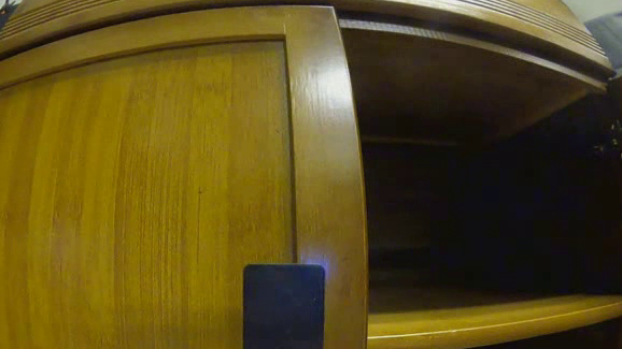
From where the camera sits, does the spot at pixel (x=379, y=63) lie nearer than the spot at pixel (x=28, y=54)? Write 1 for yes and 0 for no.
0

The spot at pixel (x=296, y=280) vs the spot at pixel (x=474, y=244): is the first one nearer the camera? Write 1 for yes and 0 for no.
1

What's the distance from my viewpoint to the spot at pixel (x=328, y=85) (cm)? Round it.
About 19cm.

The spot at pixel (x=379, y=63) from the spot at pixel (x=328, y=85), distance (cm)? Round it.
About 11cm.

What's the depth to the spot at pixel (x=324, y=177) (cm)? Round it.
About 18cm.

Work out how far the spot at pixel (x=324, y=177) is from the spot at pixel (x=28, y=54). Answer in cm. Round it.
About 24cm.

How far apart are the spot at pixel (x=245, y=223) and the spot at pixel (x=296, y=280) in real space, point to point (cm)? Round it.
About 6cm.

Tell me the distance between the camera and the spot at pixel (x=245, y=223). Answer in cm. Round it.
About 17cm.

